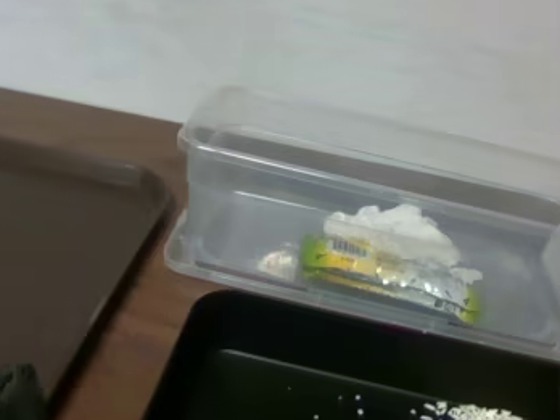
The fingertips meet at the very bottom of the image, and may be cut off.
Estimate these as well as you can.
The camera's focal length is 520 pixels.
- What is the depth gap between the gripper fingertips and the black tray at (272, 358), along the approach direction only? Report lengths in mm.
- The axial distance from the jaws to the black tray at (272, 358) is 185 mm.
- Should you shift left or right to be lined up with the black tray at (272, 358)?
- Relative to the end effector, the black tray at (272, 358) falls on the left.
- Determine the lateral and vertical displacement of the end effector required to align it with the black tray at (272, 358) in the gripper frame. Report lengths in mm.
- To center the black tray at (272, 358) on the tool axis, the gripper moves 11 mm to the left and 145 mm down.
